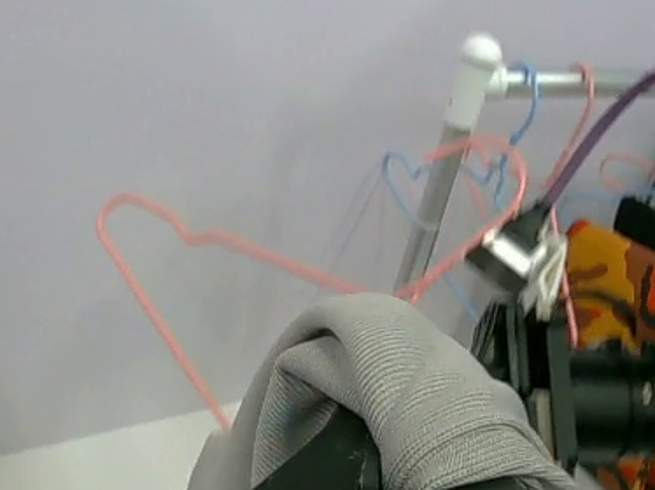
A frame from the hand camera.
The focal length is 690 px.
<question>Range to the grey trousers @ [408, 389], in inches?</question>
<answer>It's about 4.0 inches away.</answer>
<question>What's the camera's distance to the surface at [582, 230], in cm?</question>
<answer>Maybe 79.0 centimeters.</answer>
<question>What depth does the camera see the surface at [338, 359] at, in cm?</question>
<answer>11.9 centimeters.</answer>
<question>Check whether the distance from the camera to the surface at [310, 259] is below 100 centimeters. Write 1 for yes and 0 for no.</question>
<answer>1</answer>
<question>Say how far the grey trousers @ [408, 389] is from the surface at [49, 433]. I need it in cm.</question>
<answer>I'd say 76.0 centimeters.</answer>
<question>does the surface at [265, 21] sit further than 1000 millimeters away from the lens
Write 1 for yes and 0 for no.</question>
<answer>0</answer>
